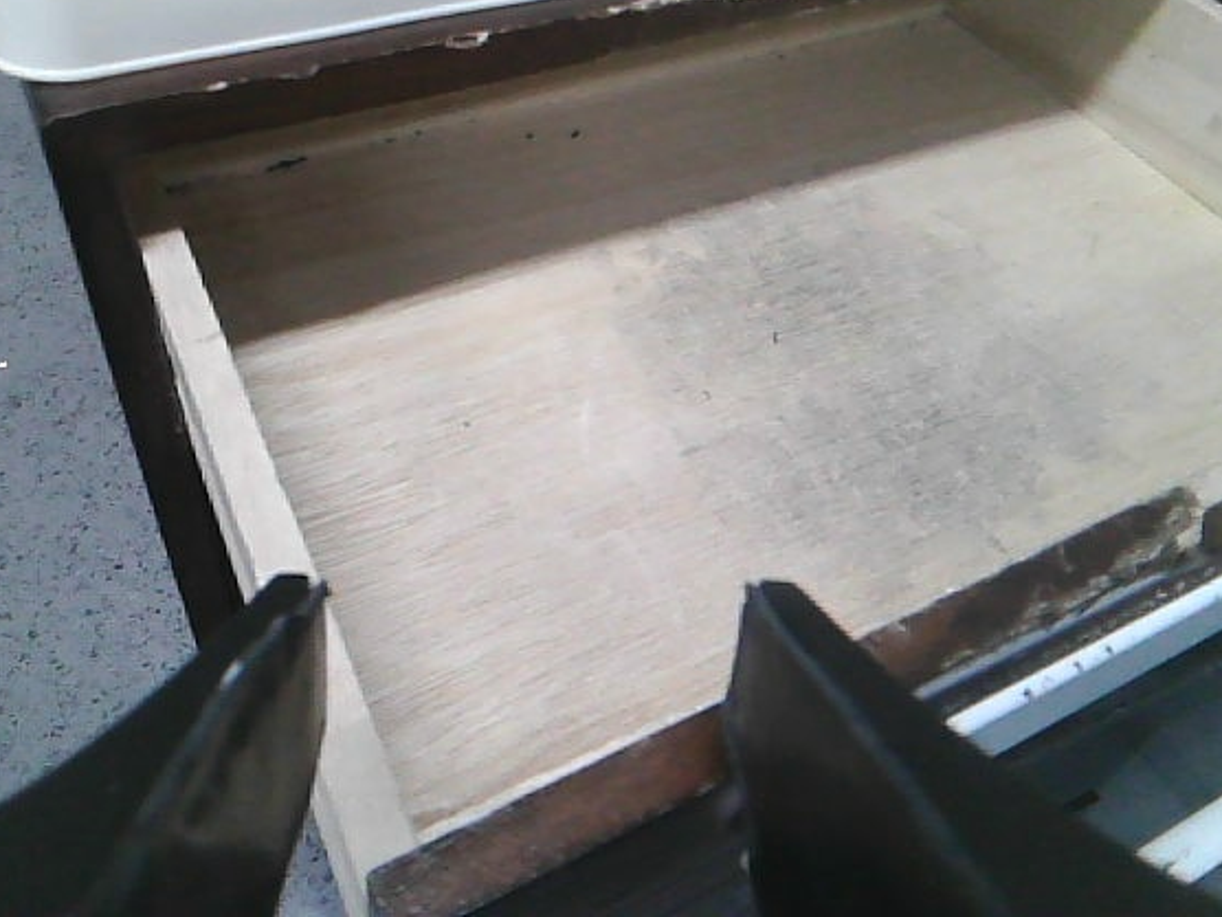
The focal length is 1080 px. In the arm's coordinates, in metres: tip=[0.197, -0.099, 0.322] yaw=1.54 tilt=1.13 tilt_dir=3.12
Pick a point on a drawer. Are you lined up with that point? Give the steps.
Drawer: at (847, 300)
Spot straight below the gripper: (525, 761)
Gap right in the image ≈ 0.089 m
Gap up in the image ≈ 0.162 m
Image right, in the arm's axes = (cos(yaw), sin(yaw)) = (cos(1.54), sin(1.54)) = (0.031, 1.000)
Image up, in the arm's axes = (-sin(yaw), cos(yaw)) = (-1.000, 0.031)
Move = gap right × image right + gap up × image up = 0.089 × (0.031, 1.000) + 0.162 × (-1.000, 0.031) = (-0.159, 0.094) m
Target = tip + move = (0.197, -0.099) + (-0.159, 0.094) = (0.038, -0.005) m
Length of the move = √((-0.159)² + 0.094²) = 0.185 m
Lined up (within 0.02 m)? 0.185 ≥ 0.02, so no
